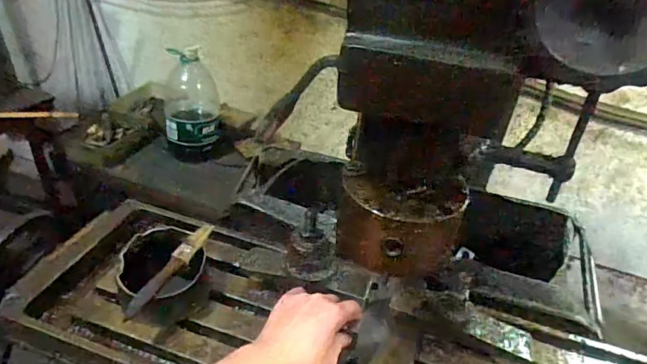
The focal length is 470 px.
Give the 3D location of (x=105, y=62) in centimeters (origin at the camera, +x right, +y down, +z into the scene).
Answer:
(-96.5, -53.3, 206.4)

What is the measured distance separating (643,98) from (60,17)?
2252 millimetres

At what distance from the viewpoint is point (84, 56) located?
2.065m

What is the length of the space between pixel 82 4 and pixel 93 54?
0.211 metres

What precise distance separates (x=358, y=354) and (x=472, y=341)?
0.140 metres

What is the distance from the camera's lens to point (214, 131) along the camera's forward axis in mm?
1640

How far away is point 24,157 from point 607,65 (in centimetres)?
168.4

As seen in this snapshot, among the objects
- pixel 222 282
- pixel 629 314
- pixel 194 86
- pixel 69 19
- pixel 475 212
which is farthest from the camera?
pixel 69 19

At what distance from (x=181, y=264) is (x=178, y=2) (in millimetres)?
1530

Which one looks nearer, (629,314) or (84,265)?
(84,265)

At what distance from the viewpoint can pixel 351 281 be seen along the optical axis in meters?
0.557

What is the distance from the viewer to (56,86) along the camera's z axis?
83.21 inches

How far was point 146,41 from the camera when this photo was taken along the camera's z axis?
2116mm

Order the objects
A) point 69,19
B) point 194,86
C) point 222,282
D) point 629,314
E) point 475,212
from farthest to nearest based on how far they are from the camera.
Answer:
1. point 69,19
2. point 629,314
3. point 194,86
4. point 475,212
5. point 222,282

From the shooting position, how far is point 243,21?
5.900ft

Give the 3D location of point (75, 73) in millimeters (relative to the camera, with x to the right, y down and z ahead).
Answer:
(-1111, -488, 2084)

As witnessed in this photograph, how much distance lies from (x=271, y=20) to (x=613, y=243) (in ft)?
4.991

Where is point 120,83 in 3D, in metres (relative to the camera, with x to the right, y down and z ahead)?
(-0.912, -0.443, 2.094)

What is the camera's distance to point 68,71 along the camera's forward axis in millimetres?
2085

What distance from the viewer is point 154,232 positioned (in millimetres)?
590

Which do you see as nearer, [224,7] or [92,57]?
[224,7]

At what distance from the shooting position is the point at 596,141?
4.976 feet

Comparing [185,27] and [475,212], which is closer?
[475,212]
